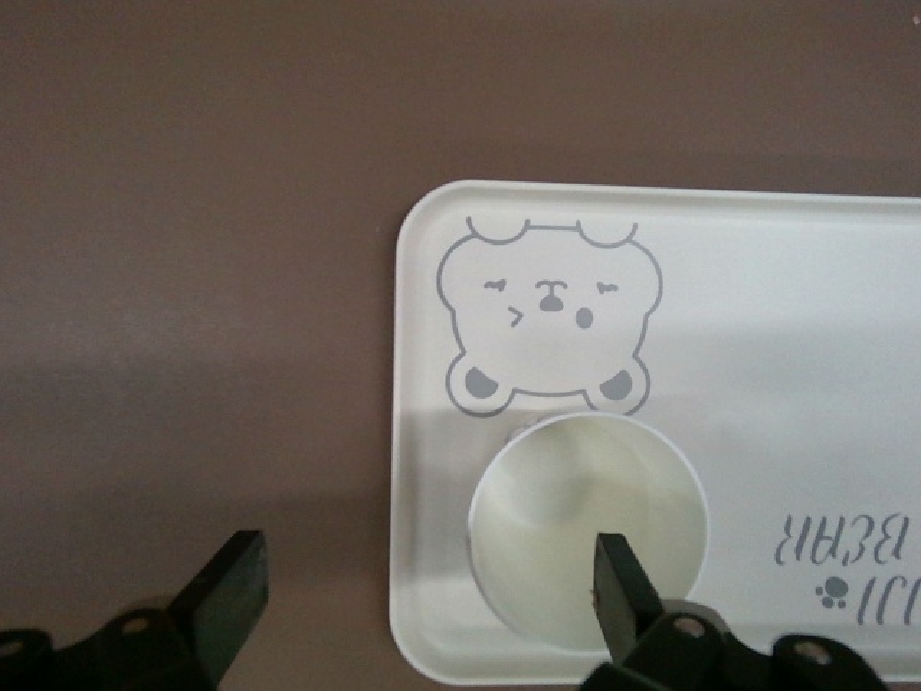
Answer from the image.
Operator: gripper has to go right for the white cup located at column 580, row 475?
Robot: yep
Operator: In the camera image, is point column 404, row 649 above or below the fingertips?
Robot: below
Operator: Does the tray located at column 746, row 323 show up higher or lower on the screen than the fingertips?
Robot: higher
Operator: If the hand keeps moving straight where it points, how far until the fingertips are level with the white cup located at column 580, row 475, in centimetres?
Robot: 8.9 centimetres
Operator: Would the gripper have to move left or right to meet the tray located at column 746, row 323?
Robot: right
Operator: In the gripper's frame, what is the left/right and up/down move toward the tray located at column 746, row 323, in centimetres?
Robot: right by 14.2 centimetres; up by 6.7 centimetres
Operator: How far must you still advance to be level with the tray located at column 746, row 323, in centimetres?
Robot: 10.2 centimetres
